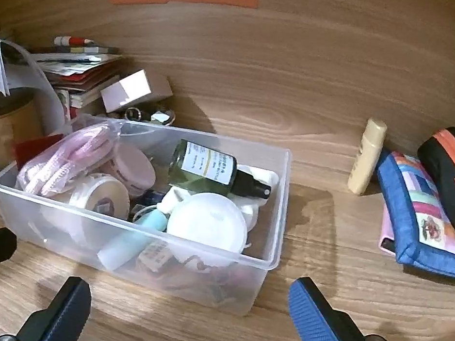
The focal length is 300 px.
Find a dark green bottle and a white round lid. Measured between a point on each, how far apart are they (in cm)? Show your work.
Dark green bottle: at (199, 170), depth: about 24.0 cm
White round lid: at (207, 218), depth: about 23.8 cm
Difference across the image: about 3.9 cm
Depth difference = 24.0 - 23.8 = 0.2 cm
Distance = sqrt(difference across the image^2 + depth difference^2) = sqrt(3.9^2 + 0.2^2) = 3.9 cm
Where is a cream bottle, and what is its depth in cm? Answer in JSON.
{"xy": [374, 135], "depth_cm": 30.0}
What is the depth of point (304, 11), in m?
0.288
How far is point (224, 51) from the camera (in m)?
0.354
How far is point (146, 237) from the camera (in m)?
0.200
